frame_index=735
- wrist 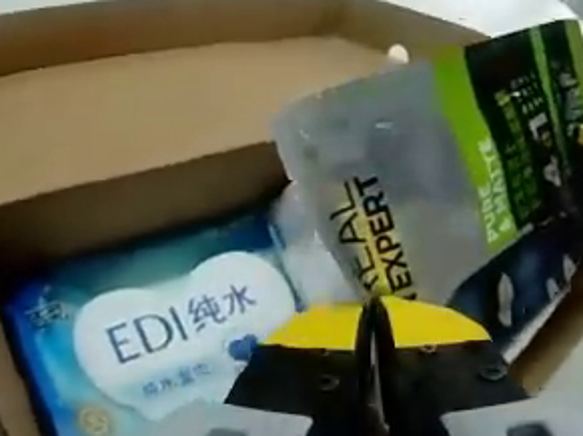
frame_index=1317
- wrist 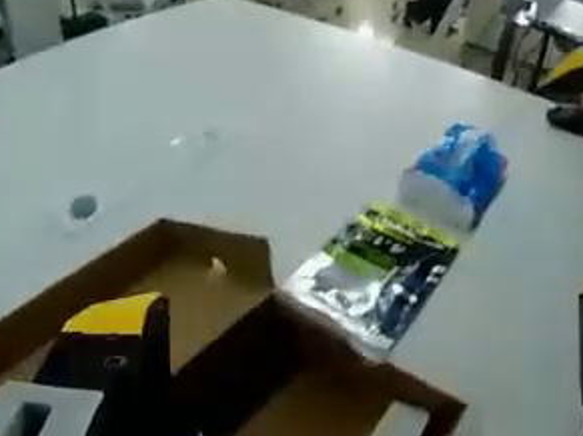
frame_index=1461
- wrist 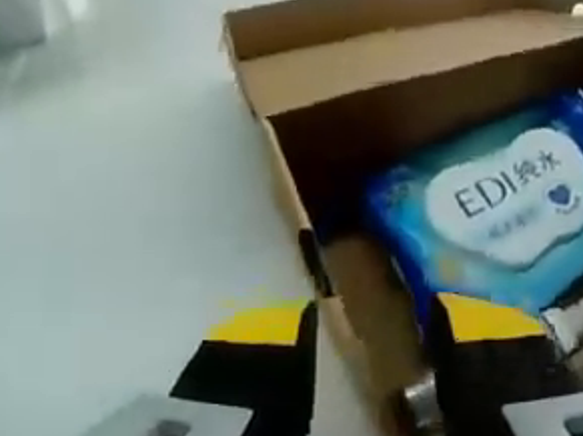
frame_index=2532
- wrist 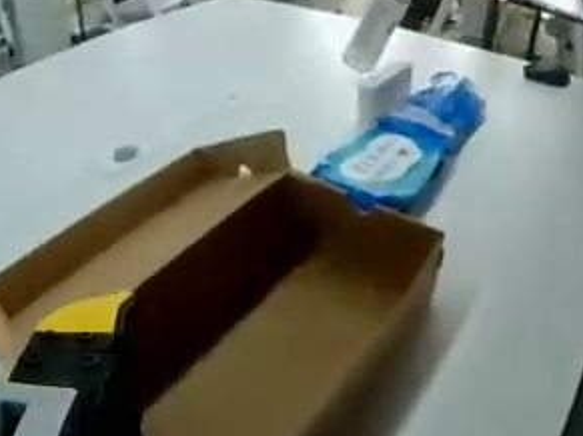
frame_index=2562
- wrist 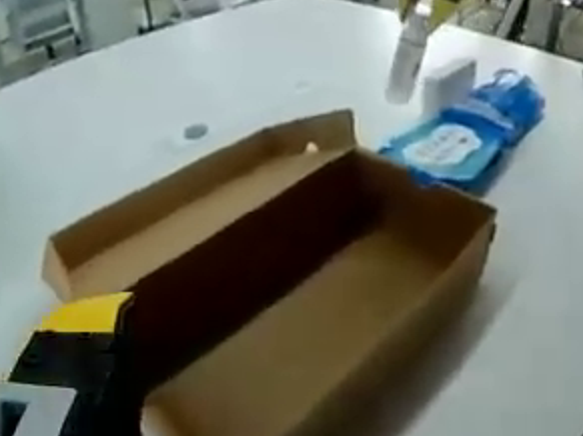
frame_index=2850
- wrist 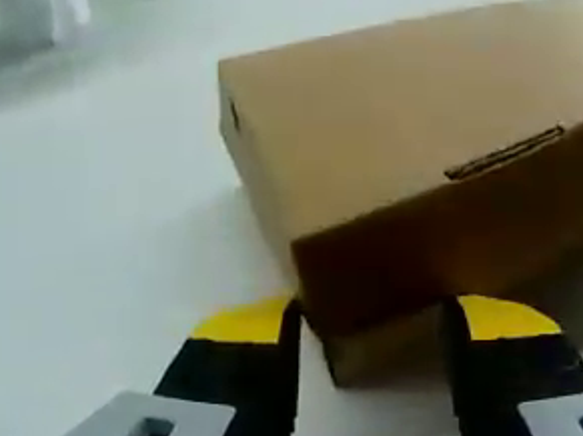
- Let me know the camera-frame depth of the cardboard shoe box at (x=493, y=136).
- The distance between the lens and the cardboard shoe box at (x=493, y=136) is 10.1 cm.
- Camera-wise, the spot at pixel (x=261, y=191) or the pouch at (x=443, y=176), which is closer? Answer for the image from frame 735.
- From the camera's viewpoint, the closer of the spot at pixel (x=261, y=191) and the pouch at (x=443, y=176) is the pouch at (x=443, y=176).
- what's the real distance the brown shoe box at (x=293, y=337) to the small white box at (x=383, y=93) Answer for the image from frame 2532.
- The direct distance between the brown shoe box at (x=293, y=337) and the small white box at (x=383, y=93) works out to 37.6 cm.
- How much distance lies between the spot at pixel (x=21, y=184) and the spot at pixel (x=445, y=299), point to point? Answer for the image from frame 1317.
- Taking depth into account, the spot at pixel (x=21, y=184) and the spot at pixel (x=445, y=299) are 55.0 cm apart.
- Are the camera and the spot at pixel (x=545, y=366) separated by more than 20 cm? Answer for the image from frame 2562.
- Yes.
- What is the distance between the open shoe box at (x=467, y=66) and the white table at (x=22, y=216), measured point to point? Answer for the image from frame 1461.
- The estimated distance from the white table at (x=22, y=216) to the open shoe box at (x=467, y=66) is 33.0 cm.
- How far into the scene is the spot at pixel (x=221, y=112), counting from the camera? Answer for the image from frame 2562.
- The photo places the spot at pixel (x=221, y=112) at a depth of 66.3 cm.
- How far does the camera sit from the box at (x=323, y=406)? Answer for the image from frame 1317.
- The distance from the camera to the box at (x=323, y=406) is 31.9 cm.
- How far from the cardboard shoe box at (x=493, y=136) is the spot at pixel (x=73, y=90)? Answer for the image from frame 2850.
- The 3D distance between the spot at pixel (x=73, y=90) and the cardboard shoe box at (x=493, y=136) comes to 41.4 cm.
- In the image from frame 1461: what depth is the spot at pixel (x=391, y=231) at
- The spot at pixel (x=391, y=231) is at a depth of 22.1 cm.
